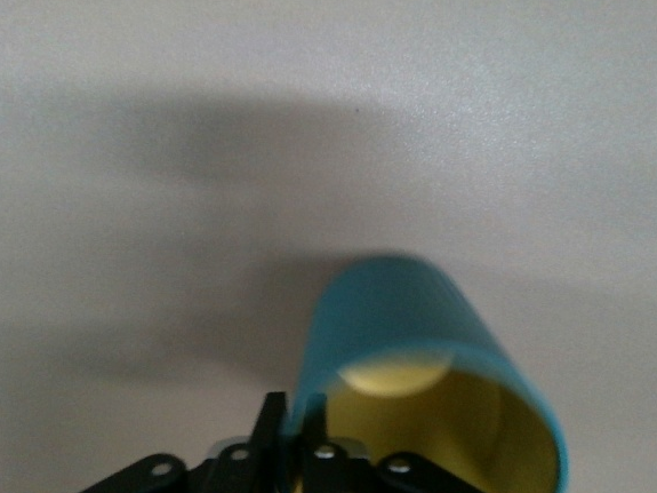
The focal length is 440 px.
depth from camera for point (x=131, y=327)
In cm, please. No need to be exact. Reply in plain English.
From the viewpoint of this photo, point (x=131, y=327) is 21 centimeters away.
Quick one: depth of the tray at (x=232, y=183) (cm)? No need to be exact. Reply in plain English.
I can't see the tray here.
